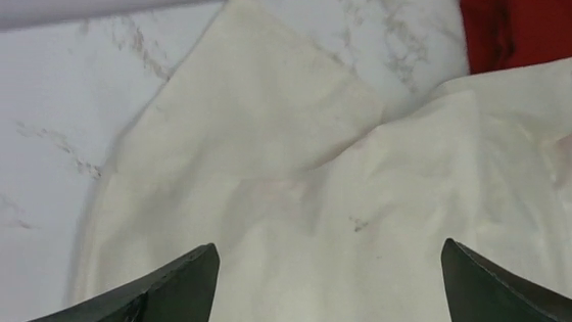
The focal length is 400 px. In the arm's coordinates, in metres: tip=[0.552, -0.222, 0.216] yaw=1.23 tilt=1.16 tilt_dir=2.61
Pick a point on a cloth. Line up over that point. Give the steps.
Cloth: at (541, 9)
Going straight down, the gripper lands at: (235, 281)
Gap right in the image ~ 0.309 m
Gap up in the image ~ 0.299 m
Image right, in the arm's axes = (cos(yaw), sin(yaw)) = (cos(1.23), sin(1.23)) = (0.334, 0.942)
Image up, in the arm's axes = (-sin(yaw), cos(yaw)) = (-0.942, 0.334)
Move = gap right * image right + gap up * image up = 0.309 * (0.334, 0.942) + 0.299 * (-0.942, 0.334) = (-0.178, 0.391) m
Goal = tip + move = (0.552, -0.222) + (-0.178, 0.391) = (0.374, 0.169) m
Distance to move = sqrt((-0.178)**2 + 0.391**2) = 0.430 m
Lined up already (within 0.02 m)? 0.430 >= 0.02, so no
